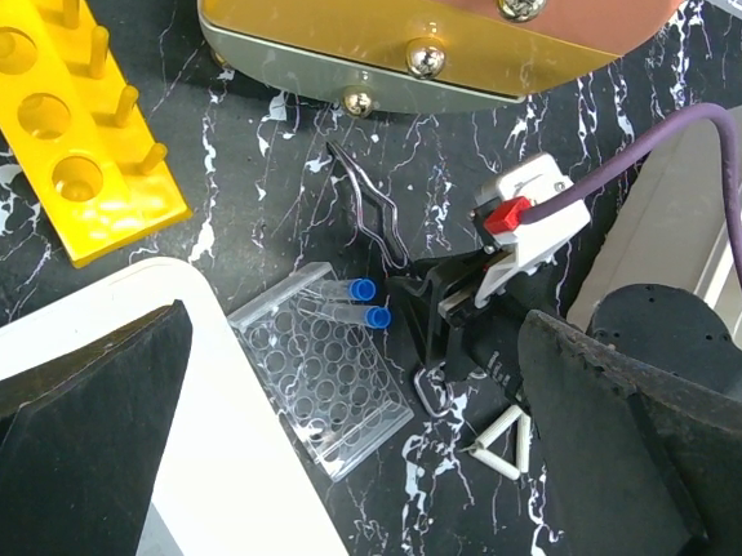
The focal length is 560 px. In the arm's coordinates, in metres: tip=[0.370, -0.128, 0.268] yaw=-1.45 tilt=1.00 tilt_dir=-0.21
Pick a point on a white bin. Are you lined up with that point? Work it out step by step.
White bin: pixel (667, 245)
Going straight down, the gripper lands at: (187, 293)
Gap right in the image ~ 0.371 m
Gap up in the image ~ 0.039 m
Image right, in the arm's axes = (cos(yaw), sin(yaw)) = (cos(-1.45), sin(-1.45)) = (0.121, -0.993)
Image up, in the arm's axes = (-sin(yaw), cos(yaw)) = (0.993, 0.121)
Move = gap right * image right + gap up * image up = 0.371 * (0.121, -0.993) + 0.039 * (0.993, 0.121) = (0.084, -0.364) m
New position = tip + move = (0.370, -0.128) + (0.084, -0.364) = (0.454, -0.492) m
Length of the move = sqrt(0.084**2 + (-0.364)**2) = 0.374 m
Lined up (within 0.02 m)? 0.374 >= 0.02, so no
